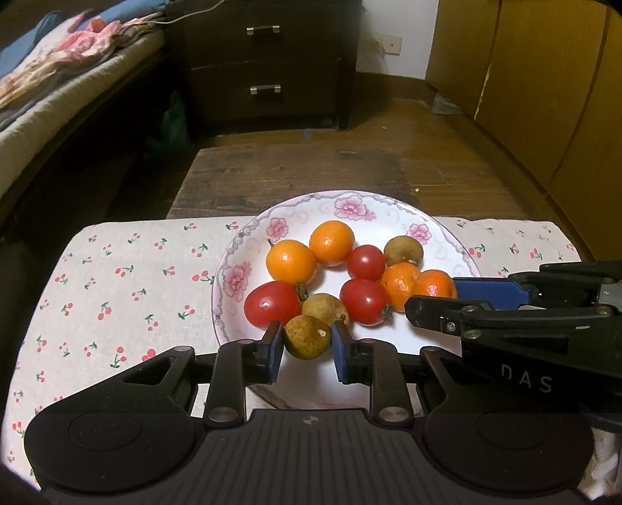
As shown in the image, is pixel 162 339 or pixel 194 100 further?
pixel 194 100

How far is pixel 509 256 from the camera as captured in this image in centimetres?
23.5

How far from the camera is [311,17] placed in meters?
0.603

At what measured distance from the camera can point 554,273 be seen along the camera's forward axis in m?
0.123

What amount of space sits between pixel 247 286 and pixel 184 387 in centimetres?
12.3

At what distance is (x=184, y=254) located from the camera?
0.777ft

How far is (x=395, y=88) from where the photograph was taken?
1127 mm

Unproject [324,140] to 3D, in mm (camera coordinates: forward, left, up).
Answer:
(874, -46, 387)

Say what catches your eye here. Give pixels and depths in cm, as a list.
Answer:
- white flowered plate [237, 278]: 19.6 cm
- cherry-print cloth [128, 287]: 21.2 cm
- brown-green fruit [306, 336]: 14.6 cm
- dark nightstand [268, 62]: 70.3 cm

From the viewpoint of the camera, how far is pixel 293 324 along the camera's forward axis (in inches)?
5.94

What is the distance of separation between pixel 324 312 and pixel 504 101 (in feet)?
3.080

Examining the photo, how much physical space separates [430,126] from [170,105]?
94.5 centimetres

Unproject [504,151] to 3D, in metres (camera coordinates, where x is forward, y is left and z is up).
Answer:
(0.729, -0.622, 0.354)

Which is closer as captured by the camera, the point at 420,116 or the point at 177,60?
the point at 177,60

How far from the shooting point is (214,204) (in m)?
0.295

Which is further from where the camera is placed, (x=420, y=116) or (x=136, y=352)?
(x=420, y=116)

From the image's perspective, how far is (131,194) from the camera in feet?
1.648

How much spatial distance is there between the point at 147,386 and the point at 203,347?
0.125 metres
